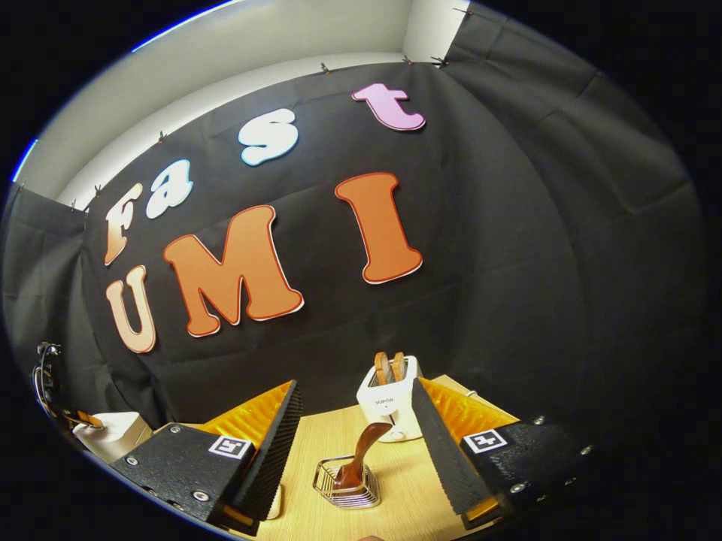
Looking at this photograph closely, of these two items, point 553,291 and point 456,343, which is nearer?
point 553,291

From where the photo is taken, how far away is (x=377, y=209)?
1.923 ft

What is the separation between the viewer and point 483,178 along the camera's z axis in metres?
0.57

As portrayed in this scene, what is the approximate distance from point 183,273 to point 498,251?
0.84 m

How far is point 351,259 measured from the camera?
0.58 m

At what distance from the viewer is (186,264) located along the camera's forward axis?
1.693 feet

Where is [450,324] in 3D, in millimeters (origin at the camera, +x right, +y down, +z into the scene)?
(251, 170, 616)

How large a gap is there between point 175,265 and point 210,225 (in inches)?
6.48

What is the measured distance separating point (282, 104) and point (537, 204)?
87.2 centimetres

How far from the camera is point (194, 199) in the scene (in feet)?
1.79

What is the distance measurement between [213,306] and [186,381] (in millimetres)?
323

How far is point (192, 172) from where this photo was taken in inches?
21.94

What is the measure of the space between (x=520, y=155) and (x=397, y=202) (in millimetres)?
411

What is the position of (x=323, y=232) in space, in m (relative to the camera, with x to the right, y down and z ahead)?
(-0.090, -0.105, 0.571)

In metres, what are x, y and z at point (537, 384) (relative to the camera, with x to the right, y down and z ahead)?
(0.495, 0.349, 0.453)

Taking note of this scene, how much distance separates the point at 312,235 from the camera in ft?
1.86

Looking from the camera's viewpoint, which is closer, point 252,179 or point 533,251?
point 533,251

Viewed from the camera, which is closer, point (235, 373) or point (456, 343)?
point (235, 373)

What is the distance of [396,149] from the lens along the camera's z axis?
2.013 ft

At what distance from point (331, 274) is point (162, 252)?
1.678 ft

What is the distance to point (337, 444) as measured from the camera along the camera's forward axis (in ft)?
1.39
